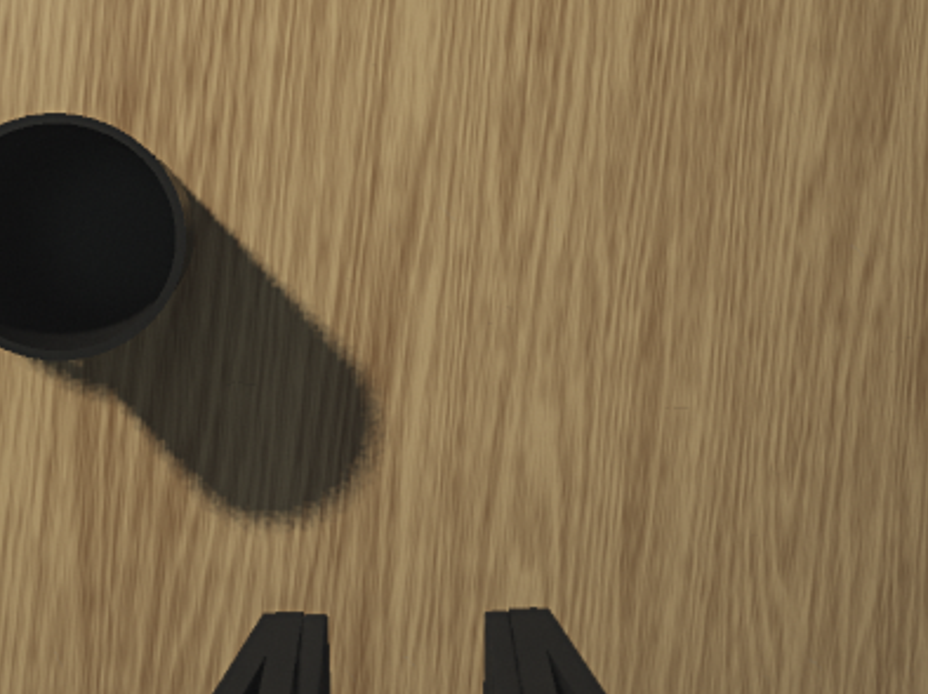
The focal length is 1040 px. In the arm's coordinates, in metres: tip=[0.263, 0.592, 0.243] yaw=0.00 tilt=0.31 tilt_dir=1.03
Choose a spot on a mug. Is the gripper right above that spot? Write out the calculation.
Mug: pixel (48, 236)
Spot straight below the gripper: (271, 332)
Offset right in the picture ≈ -0.083 m
Offset up in the picture ≈ 0.039 m
Picture right, in the arm's axes = (cos(yaw), sin(yaw)) = (cos(0.00), sin(0.00)) = (1.000, 0.000)
Picture up, in the arm's axes = (-sin(yaw), cos(yaw)) = (0.000, 1.000)
Move = offset right × picture right + offset up × picture up = -0.083 × (1.000, 0.000) + 0.039 × (0.000, 1.000) = (-0.083, 0.039) m
New position = tip + move = (0.263, 0.592) + (-0.083, 0.039) = (0.180, 0.631) m
Length of the move = √((-0.083)² + 0.039²) = 0.092 m
Lined up (within 0.02 m)? 0.092 ≥ 0.02, so no
